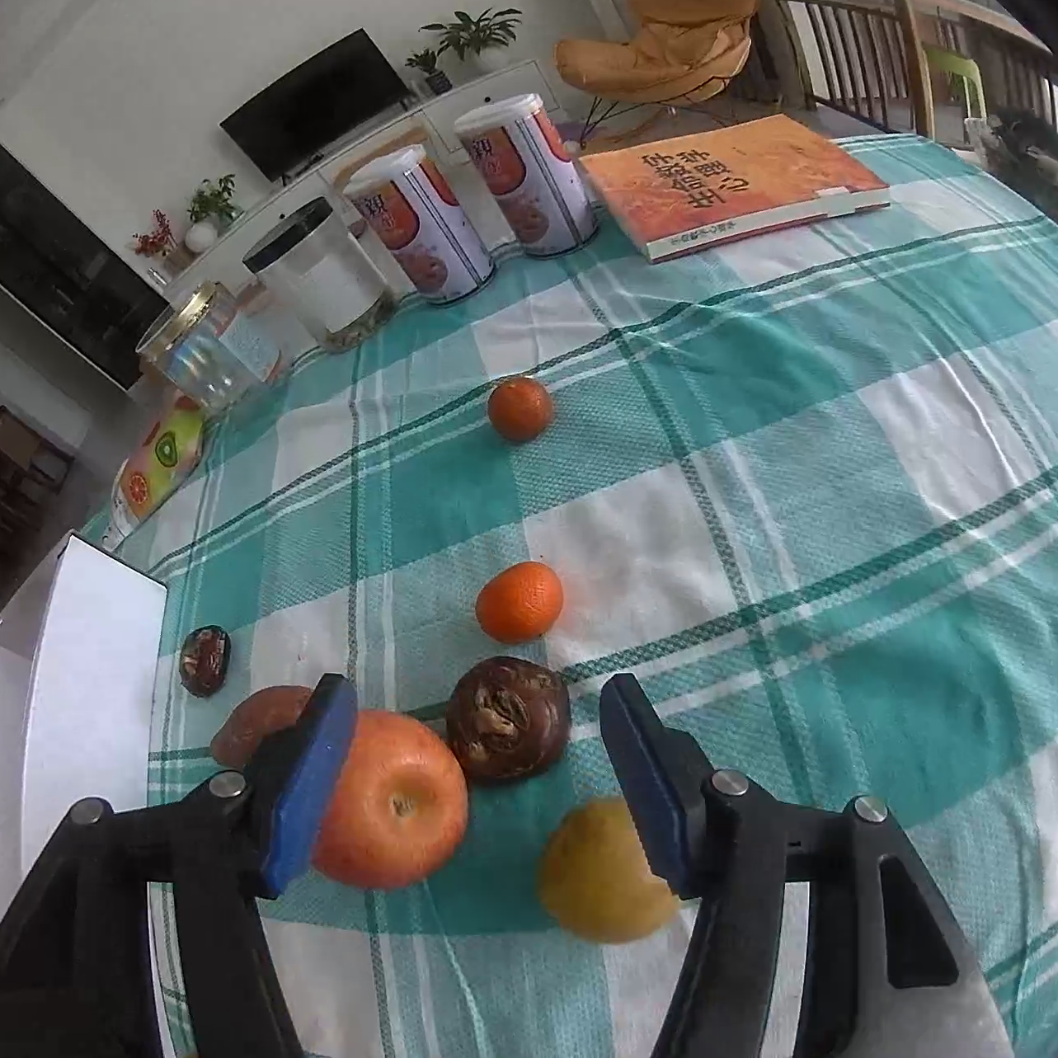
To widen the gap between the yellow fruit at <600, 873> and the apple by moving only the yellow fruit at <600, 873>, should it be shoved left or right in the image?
right

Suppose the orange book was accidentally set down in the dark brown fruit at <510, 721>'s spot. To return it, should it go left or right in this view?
right

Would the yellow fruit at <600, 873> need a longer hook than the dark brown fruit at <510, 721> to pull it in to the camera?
no

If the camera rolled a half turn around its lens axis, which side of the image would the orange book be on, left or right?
left

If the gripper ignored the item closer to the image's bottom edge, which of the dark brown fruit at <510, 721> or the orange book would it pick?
the orange book

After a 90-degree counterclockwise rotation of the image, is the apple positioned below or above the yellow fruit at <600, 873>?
below

